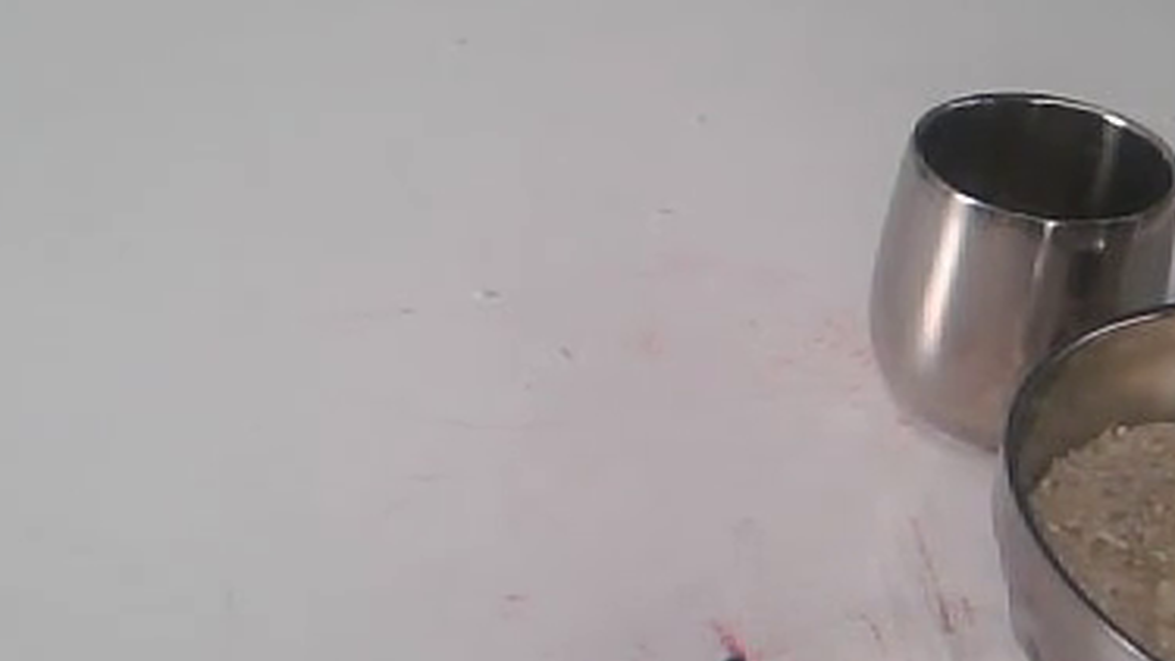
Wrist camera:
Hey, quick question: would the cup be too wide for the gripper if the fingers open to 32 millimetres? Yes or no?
Yes
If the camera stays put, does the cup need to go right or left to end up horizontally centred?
Left
